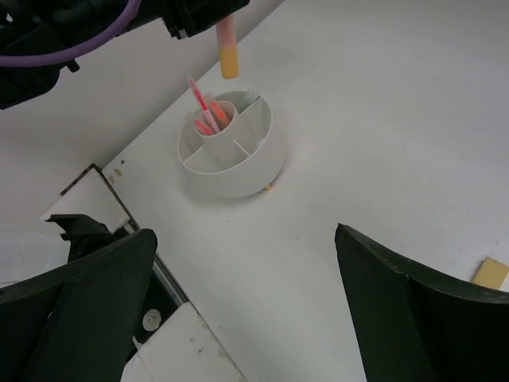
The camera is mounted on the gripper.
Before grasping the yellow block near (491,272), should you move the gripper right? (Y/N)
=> Y
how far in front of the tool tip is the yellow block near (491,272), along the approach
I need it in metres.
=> Approx. 0.059 m.
